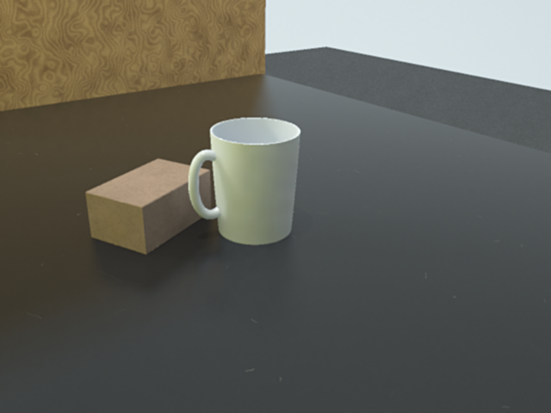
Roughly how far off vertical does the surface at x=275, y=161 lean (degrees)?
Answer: 2°
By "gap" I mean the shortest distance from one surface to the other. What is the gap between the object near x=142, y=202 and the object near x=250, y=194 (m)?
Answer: 0.019 meters
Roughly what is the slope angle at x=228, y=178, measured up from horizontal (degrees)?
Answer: 87°
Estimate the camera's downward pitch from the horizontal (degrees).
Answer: 25°
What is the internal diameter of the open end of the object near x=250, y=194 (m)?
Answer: 0.090 meters
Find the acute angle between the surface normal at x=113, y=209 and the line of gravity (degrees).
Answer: 90°
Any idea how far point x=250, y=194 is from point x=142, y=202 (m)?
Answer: 0.107 meters
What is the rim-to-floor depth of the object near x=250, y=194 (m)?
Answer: 0.105 meters
